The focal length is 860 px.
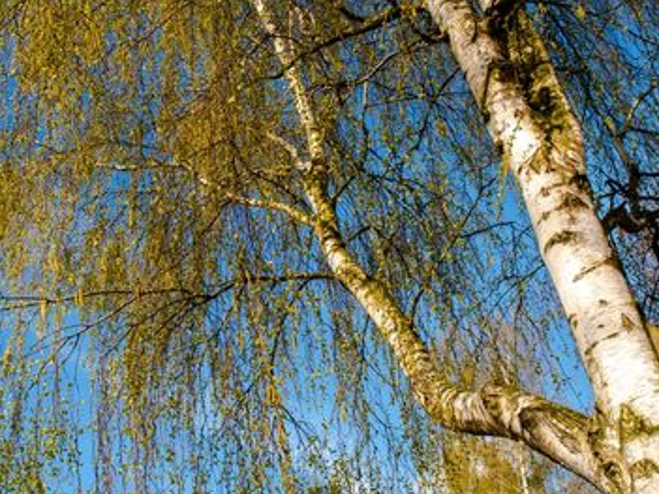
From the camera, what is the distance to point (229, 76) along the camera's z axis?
268cm

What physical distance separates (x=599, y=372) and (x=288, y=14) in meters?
2.34

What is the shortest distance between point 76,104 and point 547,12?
1.90 meters

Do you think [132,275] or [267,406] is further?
[132,275]

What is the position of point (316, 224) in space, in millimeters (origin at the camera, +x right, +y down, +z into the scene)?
(-57, -96, 3642)

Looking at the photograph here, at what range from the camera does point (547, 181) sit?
248 centimetres

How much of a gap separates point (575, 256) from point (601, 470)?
0.55m

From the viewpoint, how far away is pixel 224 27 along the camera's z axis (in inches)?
106

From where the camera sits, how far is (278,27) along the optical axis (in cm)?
389

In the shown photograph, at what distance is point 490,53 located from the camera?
108 inches

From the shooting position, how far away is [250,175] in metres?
2.88

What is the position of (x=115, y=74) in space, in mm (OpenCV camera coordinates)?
(-774, -624, 3058)

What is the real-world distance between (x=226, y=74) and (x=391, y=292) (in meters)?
1.50

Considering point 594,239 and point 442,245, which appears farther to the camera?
point 442,245

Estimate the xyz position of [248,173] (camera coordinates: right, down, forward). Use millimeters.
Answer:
(-266, -241, 2818)

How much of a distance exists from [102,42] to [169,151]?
0.48 metres

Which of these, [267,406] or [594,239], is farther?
[267,406]

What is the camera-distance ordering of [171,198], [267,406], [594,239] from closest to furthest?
1. [594,239]
2. [267,406]
3. [171,198]

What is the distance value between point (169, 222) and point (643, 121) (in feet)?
6.01

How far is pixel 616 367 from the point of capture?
211 centimetres

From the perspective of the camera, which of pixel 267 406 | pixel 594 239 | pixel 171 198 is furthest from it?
pixel 171 198

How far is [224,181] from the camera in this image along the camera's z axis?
314 centimetres

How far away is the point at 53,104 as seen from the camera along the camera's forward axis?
285cm
